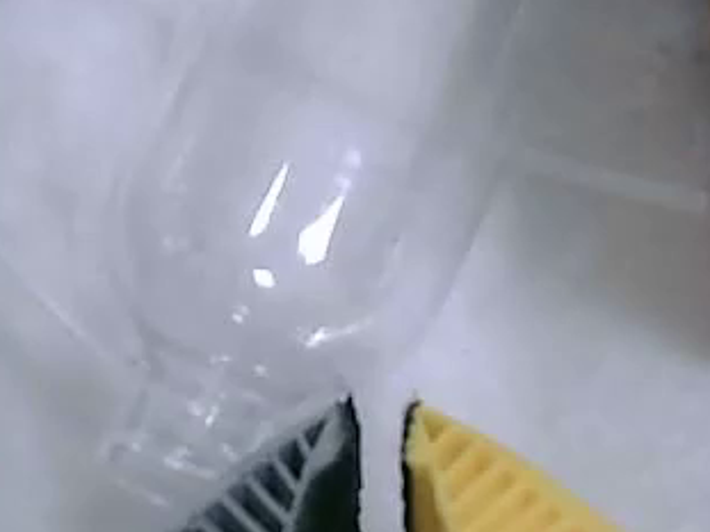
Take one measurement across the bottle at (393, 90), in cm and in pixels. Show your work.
True size ≈ 4.7 cm
Endpoints: (231, 5), (499, 147)
Apparent size = √((499 − 231)² + (147 − 5)²) = 303 px
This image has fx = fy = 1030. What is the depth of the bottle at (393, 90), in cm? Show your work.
Depth = focal length × true size / apparent size = 1030 × 4.7 / 303 = 16.0 cm
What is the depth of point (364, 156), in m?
0.15
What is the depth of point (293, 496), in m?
0.11
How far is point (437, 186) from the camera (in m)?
0.15
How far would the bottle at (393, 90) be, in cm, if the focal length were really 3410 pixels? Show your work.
Depth = focal length × true size / apparent size = 3410 × 4.7 / 303 = 52.9 cm
